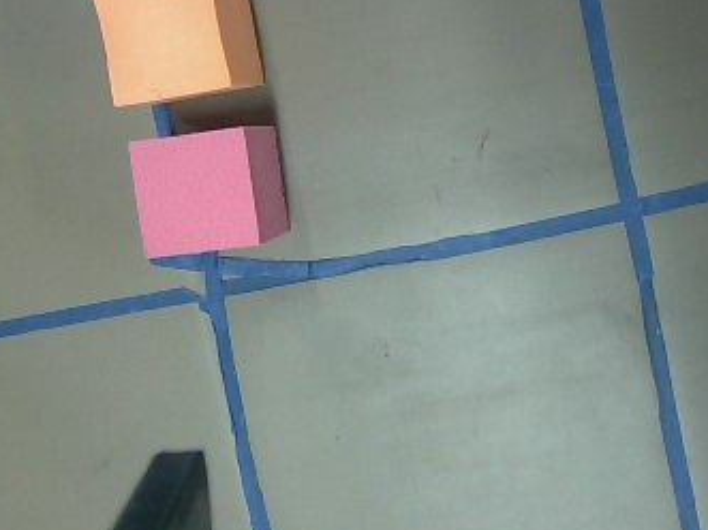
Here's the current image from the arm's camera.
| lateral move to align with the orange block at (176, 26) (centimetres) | left: 14.5 |
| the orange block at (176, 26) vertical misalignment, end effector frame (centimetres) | up: 6.2 |
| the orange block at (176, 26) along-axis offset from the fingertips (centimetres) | 33.7 |
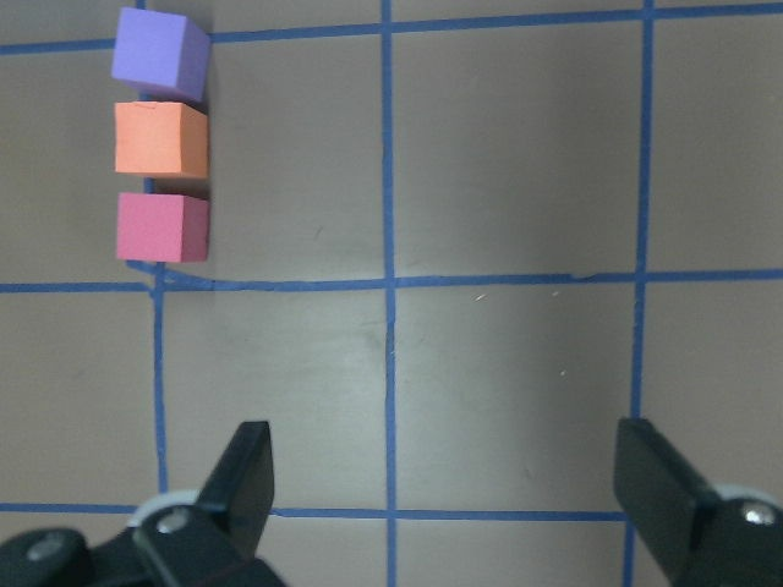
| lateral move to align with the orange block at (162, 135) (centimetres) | left: 23.0 |
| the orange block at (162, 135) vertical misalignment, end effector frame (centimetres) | up: 10.2 |
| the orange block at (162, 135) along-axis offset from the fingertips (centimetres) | 36.5 |
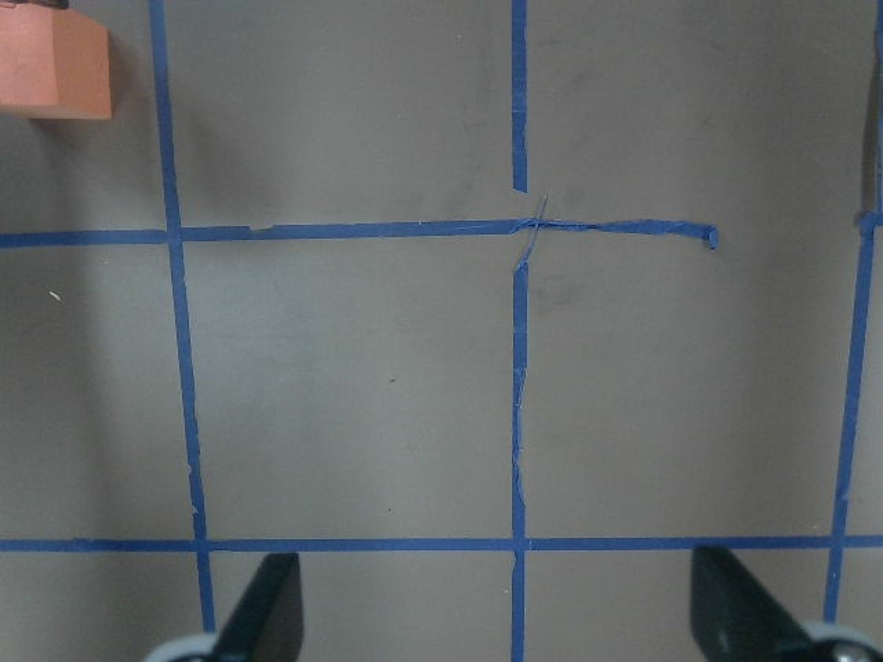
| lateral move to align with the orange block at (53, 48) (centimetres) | left: 24.7 |
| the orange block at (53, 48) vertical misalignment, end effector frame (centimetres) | up: 20.3 |
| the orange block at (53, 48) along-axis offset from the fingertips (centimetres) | 23.9 |
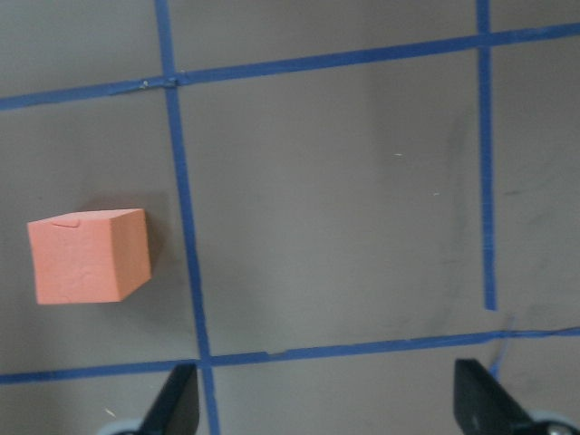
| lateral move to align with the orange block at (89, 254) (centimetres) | left: 15.5 |
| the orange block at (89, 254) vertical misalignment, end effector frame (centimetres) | up: 1.9 |
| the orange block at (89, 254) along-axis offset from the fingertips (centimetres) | 13.4 |
